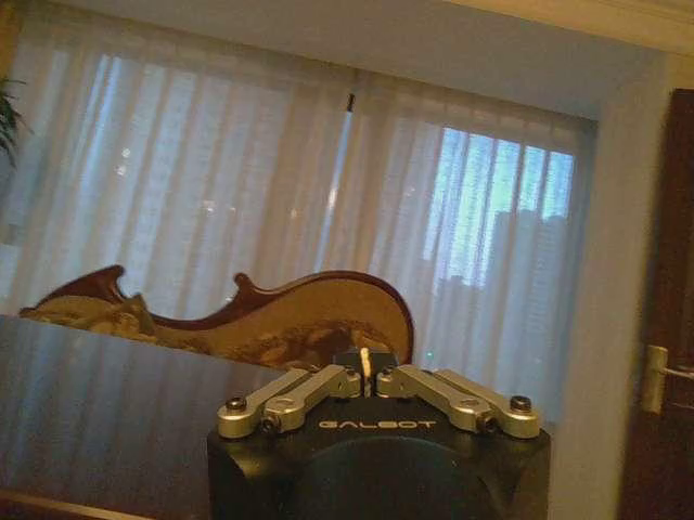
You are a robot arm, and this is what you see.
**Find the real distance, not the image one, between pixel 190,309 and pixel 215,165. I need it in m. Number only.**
0.86

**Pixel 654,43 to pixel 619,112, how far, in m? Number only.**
0.30

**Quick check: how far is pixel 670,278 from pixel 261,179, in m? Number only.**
2.02

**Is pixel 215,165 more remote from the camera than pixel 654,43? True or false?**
true

